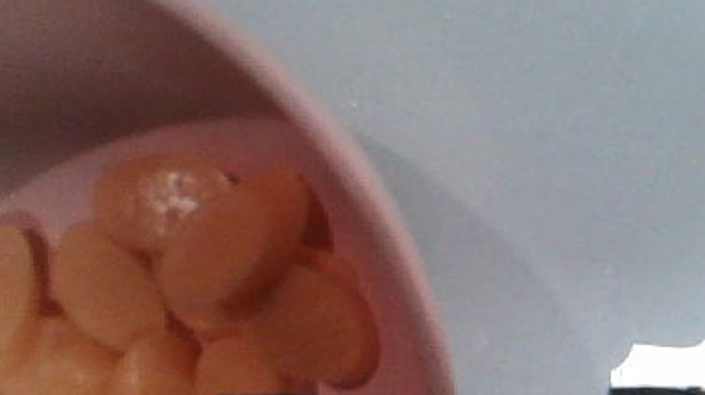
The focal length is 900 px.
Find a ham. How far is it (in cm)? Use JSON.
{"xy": [131, 327], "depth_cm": 15.4}
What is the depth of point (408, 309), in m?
0.156
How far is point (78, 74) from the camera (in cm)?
14.5
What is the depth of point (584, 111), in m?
0.159
